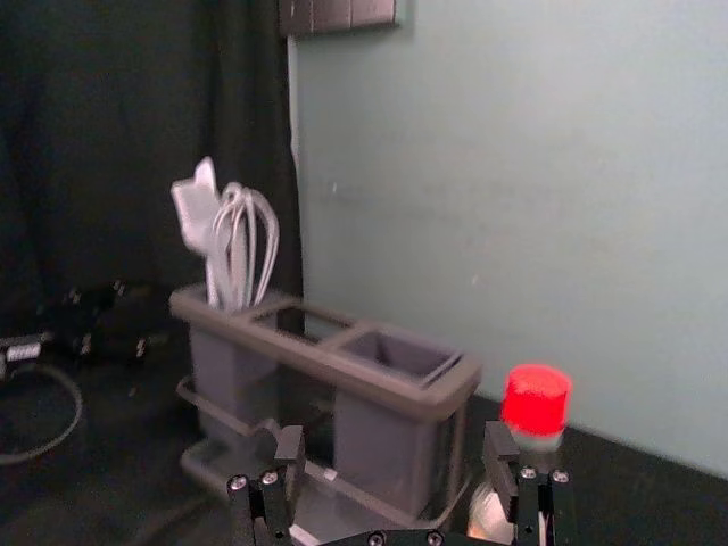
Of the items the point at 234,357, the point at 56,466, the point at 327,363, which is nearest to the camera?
the point at 327,363

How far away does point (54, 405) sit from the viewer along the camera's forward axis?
472 mm

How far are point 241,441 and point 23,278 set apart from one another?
621 mm

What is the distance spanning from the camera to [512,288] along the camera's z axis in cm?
77.5

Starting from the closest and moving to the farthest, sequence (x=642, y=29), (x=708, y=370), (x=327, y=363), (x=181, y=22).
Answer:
1. (x=327, y=363)
2. (x=642, y=29)
3. (x=708, y=370)
4. (x=181, y=22)

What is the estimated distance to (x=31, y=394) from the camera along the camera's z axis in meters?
0.487

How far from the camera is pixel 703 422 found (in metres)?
0.662

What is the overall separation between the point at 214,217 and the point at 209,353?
103 millimetres

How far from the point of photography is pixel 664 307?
2.146ft

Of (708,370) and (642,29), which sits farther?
(708,370)

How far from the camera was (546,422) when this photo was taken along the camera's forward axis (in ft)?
0.705

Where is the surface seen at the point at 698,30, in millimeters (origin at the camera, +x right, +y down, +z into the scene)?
(422, -307, 559)

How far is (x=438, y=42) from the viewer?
745 millimetres

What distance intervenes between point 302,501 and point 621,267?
57.7 centimetres

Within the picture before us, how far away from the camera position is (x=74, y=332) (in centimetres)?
38.9

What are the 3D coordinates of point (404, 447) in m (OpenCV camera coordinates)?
(0.023, 0.096, 0.247)

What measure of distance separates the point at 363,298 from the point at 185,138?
0.473m

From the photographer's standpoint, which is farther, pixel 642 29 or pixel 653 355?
pixel 653 355

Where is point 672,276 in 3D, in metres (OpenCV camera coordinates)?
(0.446, 0.004, 0.639)

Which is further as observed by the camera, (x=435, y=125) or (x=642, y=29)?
(x=435, y=125)

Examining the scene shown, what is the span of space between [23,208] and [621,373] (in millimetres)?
997

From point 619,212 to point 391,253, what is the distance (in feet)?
1.324

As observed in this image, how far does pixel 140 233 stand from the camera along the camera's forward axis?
843 millimetres
